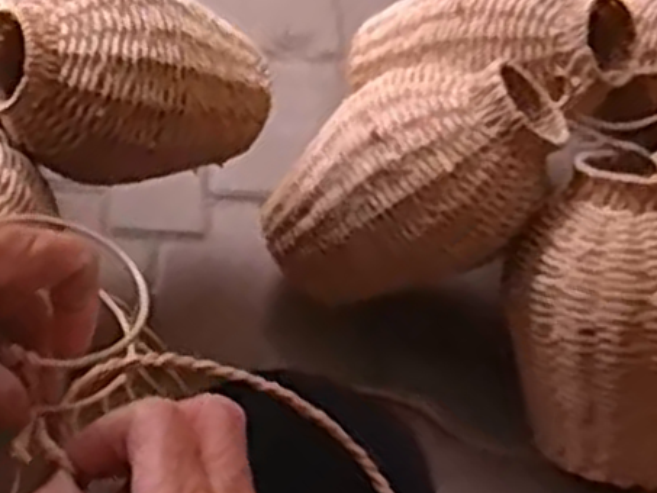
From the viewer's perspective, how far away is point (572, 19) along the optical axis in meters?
0.973

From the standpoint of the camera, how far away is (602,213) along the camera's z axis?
2.949 ft

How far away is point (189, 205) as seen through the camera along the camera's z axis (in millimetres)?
1079

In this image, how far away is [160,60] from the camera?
78.2 cm

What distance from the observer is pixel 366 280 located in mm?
957

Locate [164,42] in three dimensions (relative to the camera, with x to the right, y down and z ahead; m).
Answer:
(-0.125, -0.156, 0.788)

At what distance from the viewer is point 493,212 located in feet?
2.959

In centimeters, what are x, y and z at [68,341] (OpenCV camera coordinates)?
(-9.5, 3.6, 37.6)

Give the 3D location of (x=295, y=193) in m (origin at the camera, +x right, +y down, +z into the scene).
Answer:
(-0.033, -0.048, 0.958)

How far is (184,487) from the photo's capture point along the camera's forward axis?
0.334 metres

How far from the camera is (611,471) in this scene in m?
0.974

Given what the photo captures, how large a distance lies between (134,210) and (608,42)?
467 millimetres

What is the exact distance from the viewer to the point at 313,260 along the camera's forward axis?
0.952 meters
